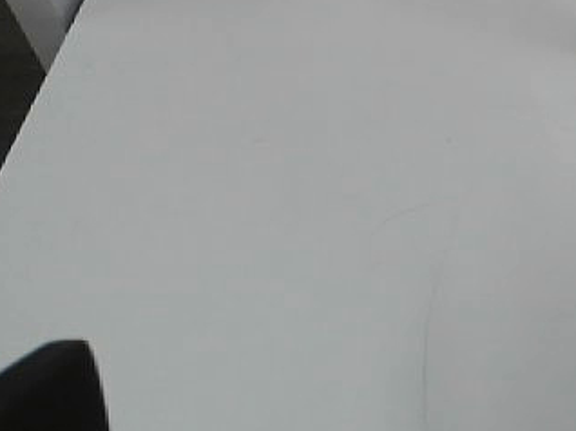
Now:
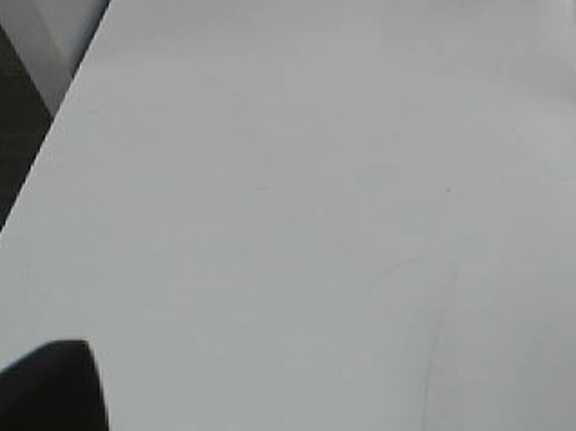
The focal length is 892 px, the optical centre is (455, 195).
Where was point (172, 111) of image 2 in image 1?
[168, 65]
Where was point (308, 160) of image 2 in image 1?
[306, 113]
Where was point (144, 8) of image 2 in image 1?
out of view
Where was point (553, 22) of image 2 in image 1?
out of view
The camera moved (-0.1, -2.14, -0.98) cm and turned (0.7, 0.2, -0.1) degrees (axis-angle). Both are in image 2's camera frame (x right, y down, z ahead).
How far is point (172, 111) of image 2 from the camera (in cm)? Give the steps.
Same point in image 1: (168, 65)
Lens distortion: small
Without the rotation = (168, 65) rotated by (-0.7, -0.2, 0.1) degrees = (165, 75)
Parallax in y = 75 - 111 = -36 px
Pixels from centre = 75 - 195 = -120 px
Depth = (focal length · move down - pixels from centre · move ahead) / parallax = (892 · (-2.14) - (-120) · (-0.98)) / (-36) = (-1908.88 - 117.6) / (-36) = -2026.48 / (-36) = 56.3 cm
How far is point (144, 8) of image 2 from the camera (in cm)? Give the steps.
Same point in image 1: out of view, so can't triangulate
Depth by eye ≈ 64.9 cm
